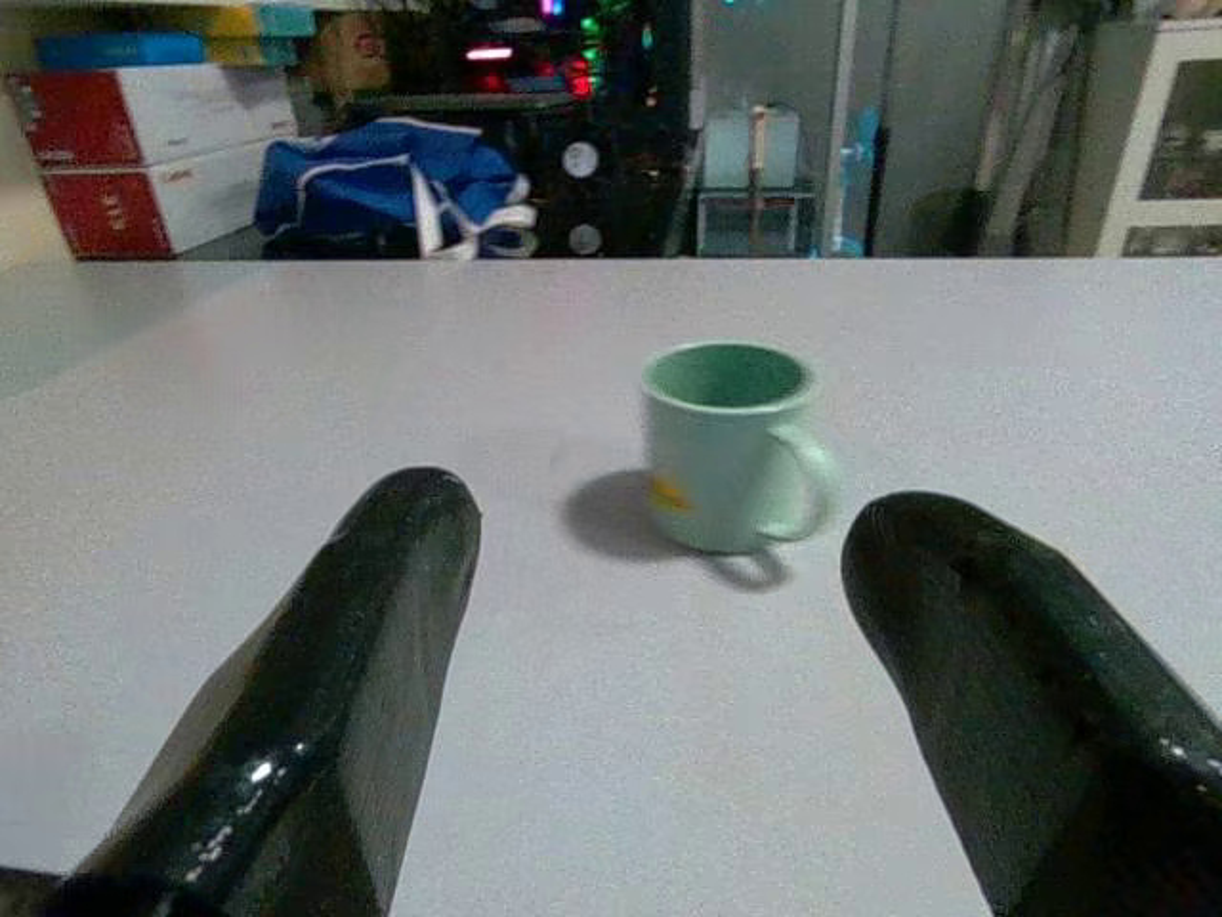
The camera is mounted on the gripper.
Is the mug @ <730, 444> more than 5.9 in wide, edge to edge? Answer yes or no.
No.
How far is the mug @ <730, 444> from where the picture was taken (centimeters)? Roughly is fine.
33 cm.
